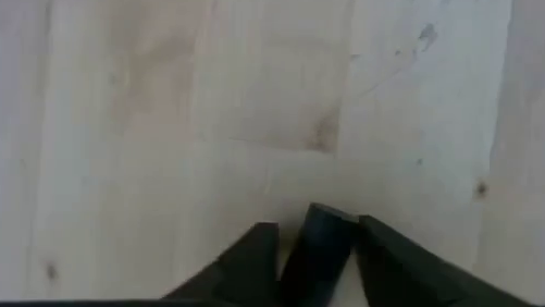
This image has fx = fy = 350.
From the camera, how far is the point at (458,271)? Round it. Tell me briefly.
Approximately 7 cm.

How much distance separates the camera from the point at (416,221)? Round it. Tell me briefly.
10 cm from the camera.

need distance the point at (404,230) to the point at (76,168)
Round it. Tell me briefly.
Straight line: 10 cm.

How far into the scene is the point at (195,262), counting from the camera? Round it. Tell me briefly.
Roughly 10 cm.

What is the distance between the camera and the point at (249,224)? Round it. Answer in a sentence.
That's 10 cm.

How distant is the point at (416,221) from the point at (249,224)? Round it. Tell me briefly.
Straight line: 5 cm.

